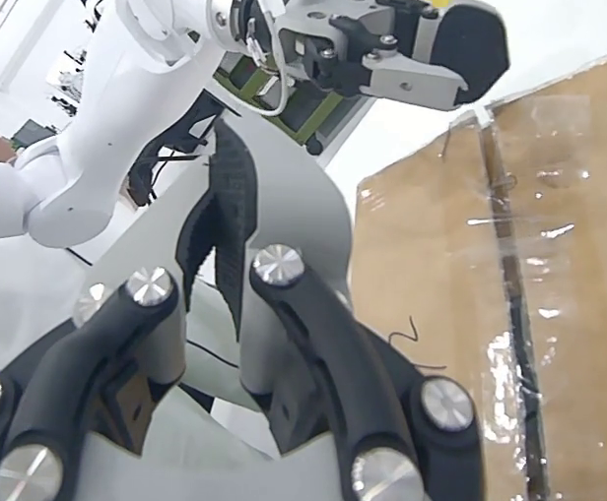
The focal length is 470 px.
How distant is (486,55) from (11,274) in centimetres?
69.2

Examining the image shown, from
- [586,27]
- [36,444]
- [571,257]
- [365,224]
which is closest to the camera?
[36,444]

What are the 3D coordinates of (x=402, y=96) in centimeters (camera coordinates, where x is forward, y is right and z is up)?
(25.7, 5.2, 8.3)

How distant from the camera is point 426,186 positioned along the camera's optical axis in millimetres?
340

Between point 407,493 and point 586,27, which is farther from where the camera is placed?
point 586,27

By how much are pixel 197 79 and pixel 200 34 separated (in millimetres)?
50

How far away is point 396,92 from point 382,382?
21.3 cm

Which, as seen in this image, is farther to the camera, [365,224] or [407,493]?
[365,224]

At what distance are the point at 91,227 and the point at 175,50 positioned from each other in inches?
10.09

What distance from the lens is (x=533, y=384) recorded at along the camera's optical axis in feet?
0.79

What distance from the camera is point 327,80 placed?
0.877 ft

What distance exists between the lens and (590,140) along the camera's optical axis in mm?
262

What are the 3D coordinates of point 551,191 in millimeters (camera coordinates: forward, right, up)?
(268, 130, 32)

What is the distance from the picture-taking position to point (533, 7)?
56.0 centimetres

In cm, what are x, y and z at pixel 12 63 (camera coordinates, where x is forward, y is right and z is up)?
(518.1, -373.9, 232.4)

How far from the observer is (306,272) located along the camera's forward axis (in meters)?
0.09

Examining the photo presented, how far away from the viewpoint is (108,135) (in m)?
0.44

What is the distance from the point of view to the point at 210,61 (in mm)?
388

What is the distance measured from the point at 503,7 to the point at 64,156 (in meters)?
0.58

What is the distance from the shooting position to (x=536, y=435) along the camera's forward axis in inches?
9.04

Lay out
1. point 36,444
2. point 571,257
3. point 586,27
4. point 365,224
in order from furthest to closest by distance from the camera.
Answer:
point 586,27
point 365,224
point 571,257
point 36,444

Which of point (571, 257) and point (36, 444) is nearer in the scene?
point (36, 444)

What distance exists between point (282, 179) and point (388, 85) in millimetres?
183
